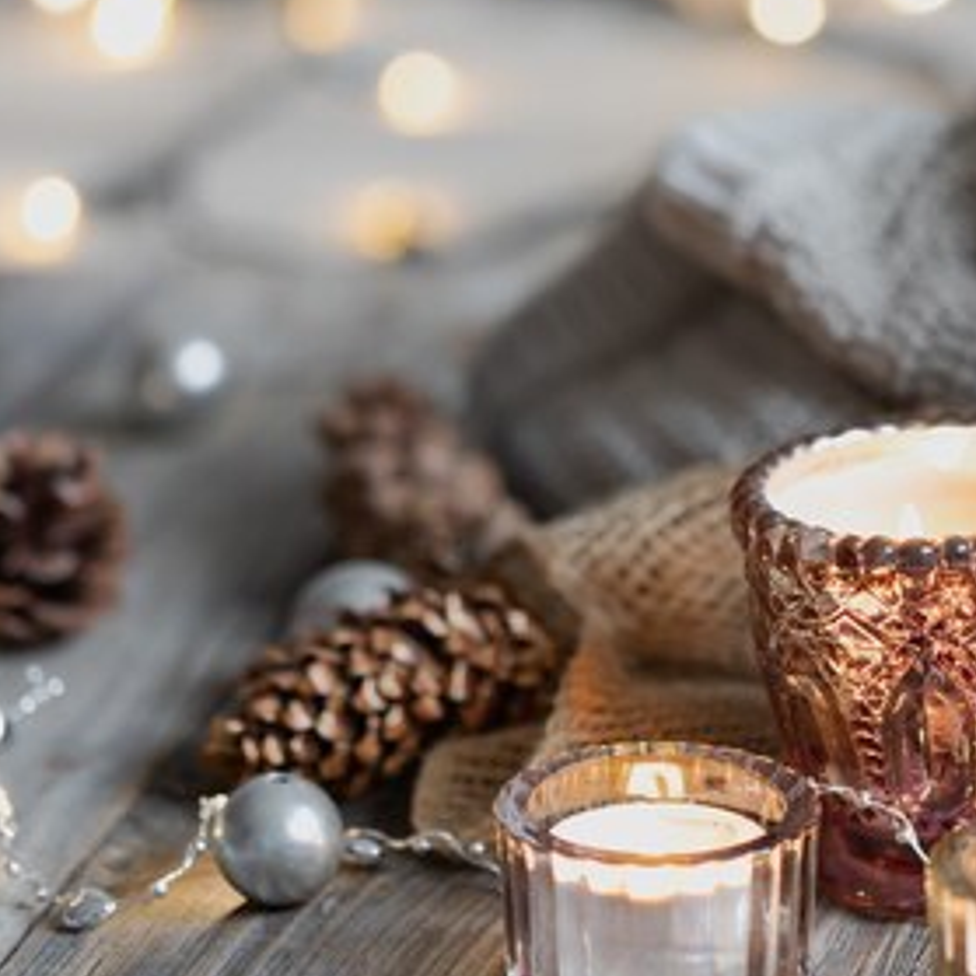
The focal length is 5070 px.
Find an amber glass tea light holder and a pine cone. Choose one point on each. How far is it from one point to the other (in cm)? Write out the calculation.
Amber glass tea light holder: at (932, 624), depth ≈ 87.9 cm
Pine cone: at (386, 687), depth ≈ 95.4 cm
Offset in the image plane ≈ 10.0 cm
Depth offset = 95.4 - 87.9 = 7.5 cm
Distance = √(offset in the image plane² + depth offset²) = √(10.0² + 7.5²) = 12.5 cm
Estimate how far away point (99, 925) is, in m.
0.916
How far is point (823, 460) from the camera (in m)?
0.925
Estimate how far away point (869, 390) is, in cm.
102.1
